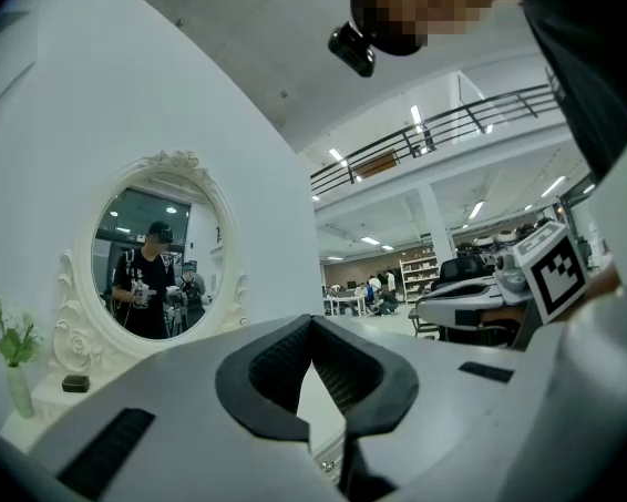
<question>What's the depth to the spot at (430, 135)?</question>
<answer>248.4 cm</answer>
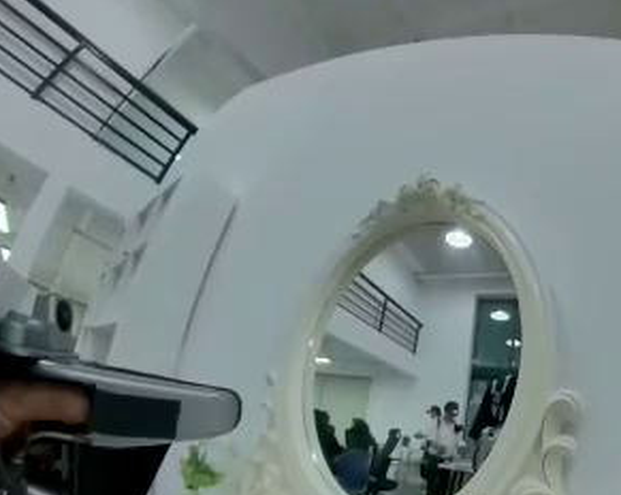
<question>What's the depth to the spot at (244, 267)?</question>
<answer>113.3 cm</answer>
